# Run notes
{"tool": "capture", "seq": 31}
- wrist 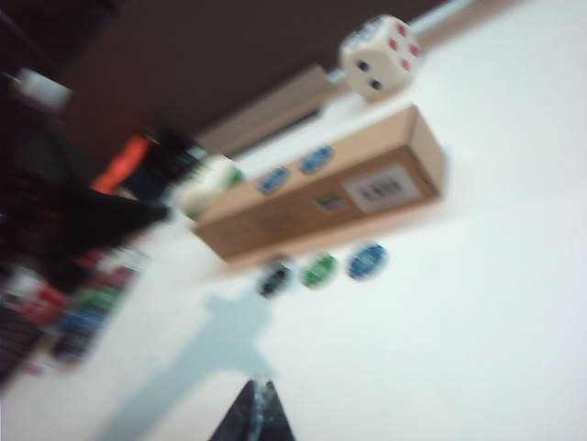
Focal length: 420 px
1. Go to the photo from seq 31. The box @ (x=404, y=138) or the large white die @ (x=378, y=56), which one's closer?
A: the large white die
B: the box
B
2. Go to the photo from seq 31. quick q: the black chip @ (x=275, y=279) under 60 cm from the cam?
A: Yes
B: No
A
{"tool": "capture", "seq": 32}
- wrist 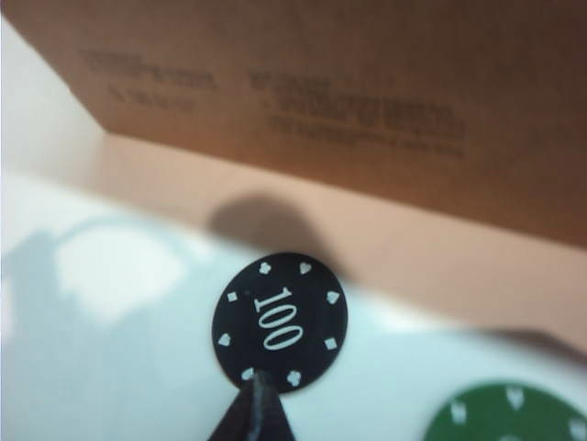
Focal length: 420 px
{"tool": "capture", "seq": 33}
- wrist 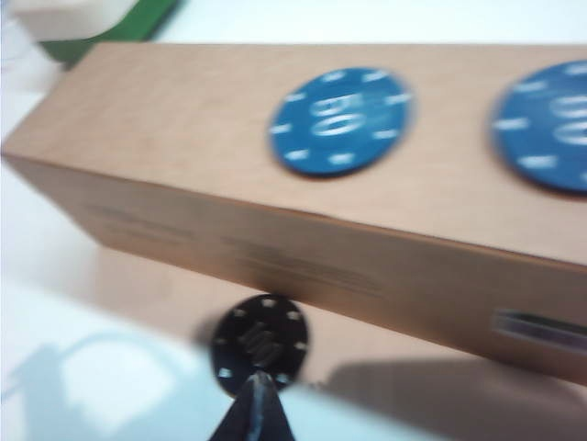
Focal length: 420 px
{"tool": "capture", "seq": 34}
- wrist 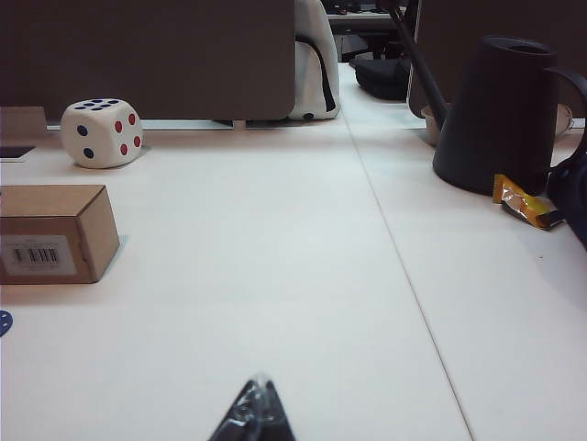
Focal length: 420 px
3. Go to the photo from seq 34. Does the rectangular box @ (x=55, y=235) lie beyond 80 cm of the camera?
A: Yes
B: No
B
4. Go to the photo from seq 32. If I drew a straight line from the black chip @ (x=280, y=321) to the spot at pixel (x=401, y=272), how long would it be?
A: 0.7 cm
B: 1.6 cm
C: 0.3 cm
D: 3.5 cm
D
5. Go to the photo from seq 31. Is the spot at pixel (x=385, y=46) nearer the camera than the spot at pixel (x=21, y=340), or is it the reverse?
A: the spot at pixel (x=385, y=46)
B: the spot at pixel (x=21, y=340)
A
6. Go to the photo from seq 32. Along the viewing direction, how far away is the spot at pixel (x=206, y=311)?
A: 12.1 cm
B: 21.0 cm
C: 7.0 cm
A
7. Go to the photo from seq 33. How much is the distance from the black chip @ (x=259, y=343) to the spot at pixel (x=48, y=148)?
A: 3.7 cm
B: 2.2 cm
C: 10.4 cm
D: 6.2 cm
C
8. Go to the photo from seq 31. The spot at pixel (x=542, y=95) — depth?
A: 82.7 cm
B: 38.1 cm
B
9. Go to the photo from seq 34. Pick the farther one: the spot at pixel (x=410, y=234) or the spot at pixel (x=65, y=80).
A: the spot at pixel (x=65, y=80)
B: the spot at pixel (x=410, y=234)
A
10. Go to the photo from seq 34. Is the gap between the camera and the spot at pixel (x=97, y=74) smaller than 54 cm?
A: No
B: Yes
A
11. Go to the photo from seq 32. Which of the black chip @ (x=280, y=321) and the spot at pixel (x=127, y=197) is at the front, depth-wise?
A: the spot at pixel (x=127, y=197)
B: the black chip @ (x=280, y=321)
B
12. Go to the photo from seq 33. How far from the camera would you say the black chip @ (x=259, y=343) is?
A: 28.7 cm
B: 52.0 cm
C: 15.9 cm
C
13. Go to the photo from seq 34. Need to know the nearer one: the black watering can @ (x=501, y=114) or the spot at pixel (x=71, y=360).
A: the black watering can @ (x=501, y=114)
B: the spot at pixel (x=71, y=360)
B
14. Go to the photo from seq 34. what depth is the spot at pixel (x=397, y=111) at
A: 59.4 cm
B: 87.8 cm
B
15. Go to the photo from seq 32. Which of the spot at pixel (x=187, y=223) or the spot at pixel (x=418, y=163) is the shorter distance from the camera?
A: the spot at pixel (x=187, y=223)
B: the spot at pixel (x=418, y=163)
B
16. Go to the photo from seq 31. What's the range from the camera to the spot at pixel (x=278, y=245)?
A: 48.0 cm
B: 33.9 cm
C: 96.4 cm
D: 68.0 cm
A
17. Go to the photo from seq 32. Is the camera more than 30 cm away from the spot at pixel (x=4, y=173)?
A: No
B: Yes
A
